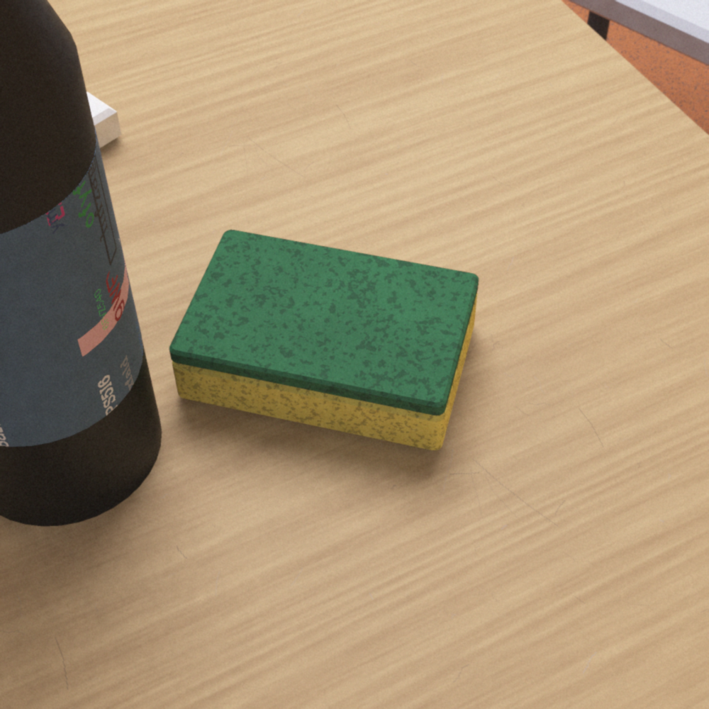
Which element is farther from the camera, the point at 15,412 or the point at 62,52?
the point at 15,412

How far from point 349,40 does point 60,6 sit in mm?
129

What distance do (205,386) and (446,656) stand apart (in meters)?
0.110

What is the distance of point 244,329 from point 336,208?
8.7cm

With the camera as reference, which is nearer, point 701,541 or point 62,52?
point 62,52

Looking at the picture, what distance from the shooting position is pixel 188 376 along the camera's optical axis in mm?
362

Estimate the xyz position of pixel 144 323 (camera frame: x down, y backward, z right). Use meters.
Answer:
(-0.010, -0.394, -0.070)

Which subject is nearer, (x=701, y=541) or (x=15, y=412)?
(x=15, y=412)

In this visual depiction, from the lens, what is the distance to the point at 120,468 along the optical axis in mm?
339

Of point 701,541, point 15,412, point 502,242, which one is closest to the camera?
point 15,412

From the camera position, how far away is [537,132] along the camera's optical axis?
456 mm

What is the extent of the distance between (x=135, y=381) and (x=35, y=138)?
0.312 ft

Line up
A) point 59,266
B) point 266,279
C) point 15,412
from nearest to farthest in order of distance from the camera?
point 59,266
point 15,412
point 266,279

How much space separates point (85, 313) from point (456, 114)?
220 millimetres

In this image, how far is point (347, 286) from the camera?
0.371 meters

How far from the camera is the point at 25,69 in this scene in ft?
0.792

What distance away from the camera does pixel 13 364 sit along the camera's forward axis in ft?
0.945

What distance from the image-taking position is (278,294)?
14.52 inches

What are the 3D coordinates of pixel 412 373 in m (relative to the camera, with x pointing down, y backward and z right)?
(0.006, -0.348, 0.017)

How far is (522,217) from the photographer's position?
16.75 inches

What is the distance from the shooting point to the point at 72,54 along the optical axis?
10.14 inches

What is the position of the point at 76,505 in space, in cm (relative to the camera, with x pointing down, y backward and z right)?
(4.3, -33.8, -8.0)

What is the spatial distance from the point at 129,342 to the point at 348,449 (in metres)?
0.080
